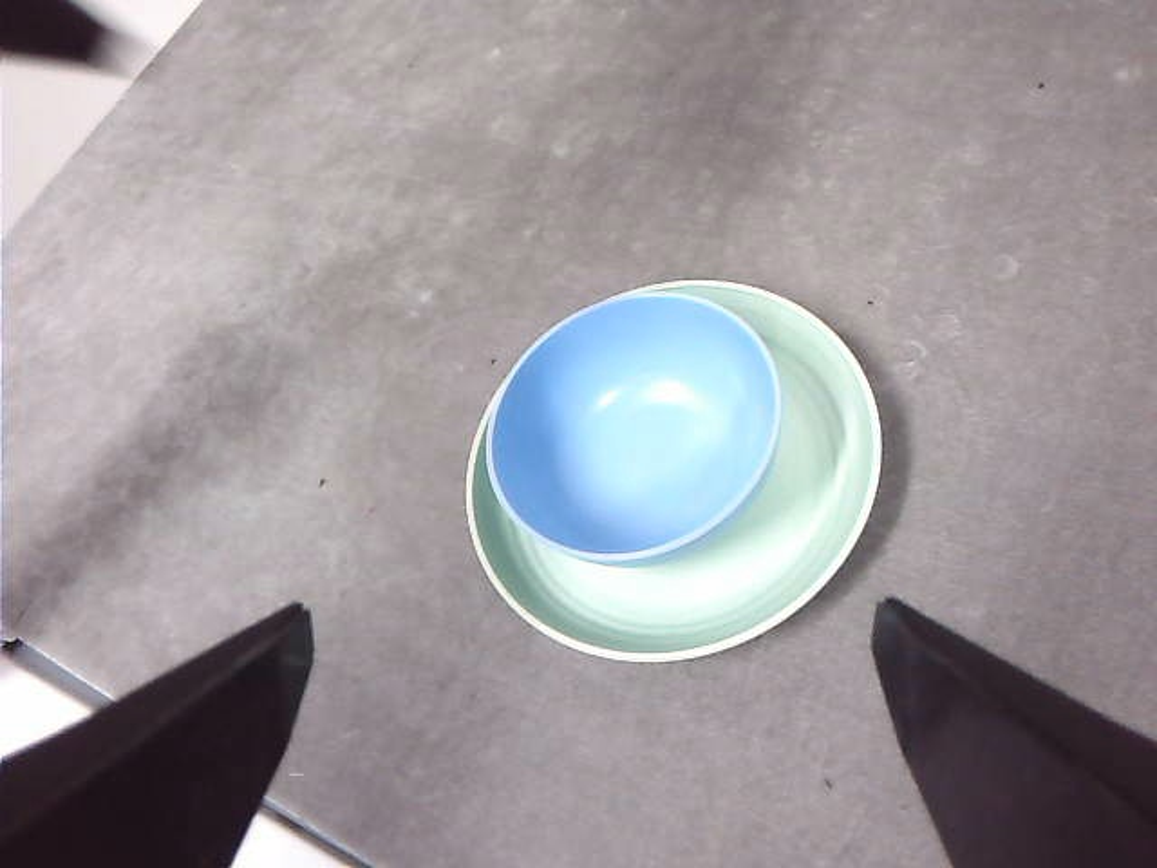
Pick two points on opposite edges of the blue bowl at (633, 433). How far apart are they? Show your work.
Physical size ≈ 13.4 cm
Opposite edges: (531, 530), (741, 320)
Apparent size = √((741 - 531)² + (530 - 320)²) = 297 px
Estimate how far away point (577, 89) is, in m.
0.572
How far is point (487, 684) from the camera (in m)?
0.383
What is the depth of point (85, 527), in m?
0.516
